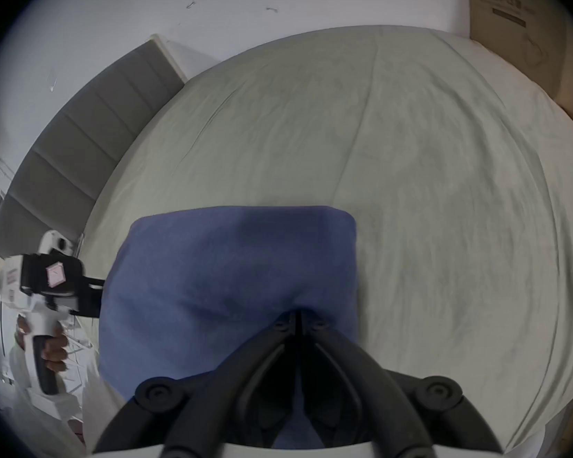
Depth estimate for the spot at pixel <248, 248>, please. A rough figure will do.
15 centimeters

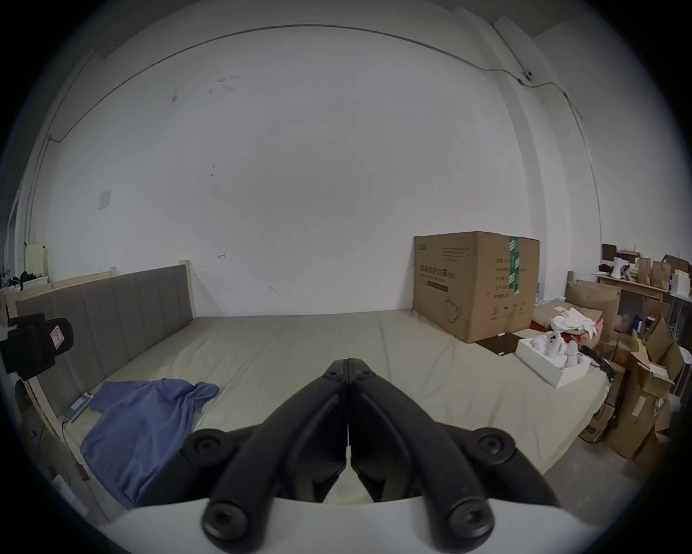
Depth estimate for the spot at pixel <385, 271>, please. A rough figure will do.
131 centimeters

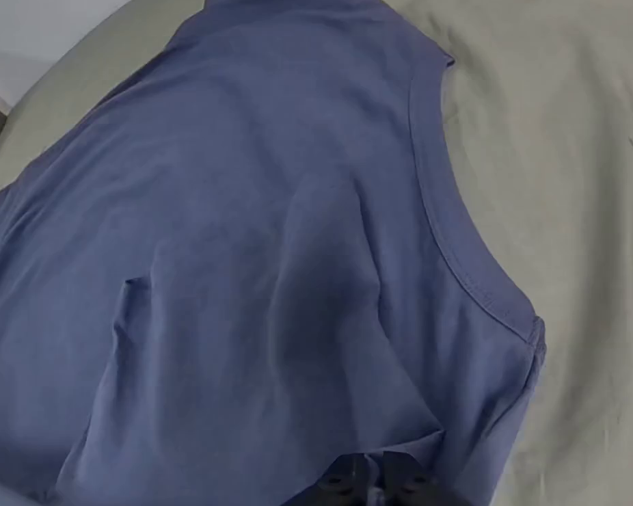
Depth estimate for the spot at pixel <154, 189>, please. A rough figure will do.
27 centimeters

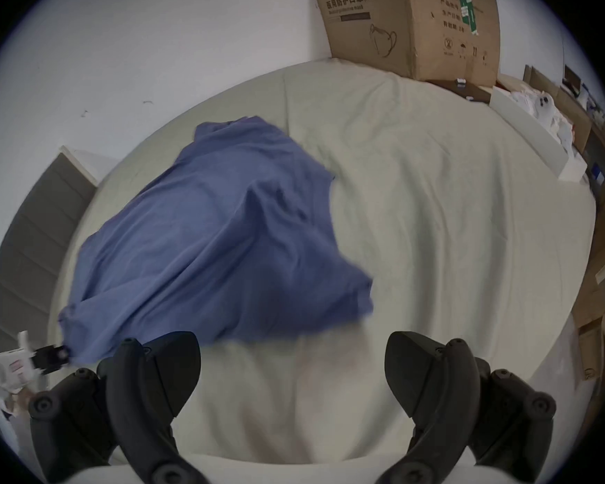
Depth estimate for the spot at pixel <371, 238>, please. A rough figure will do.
17 centimeters

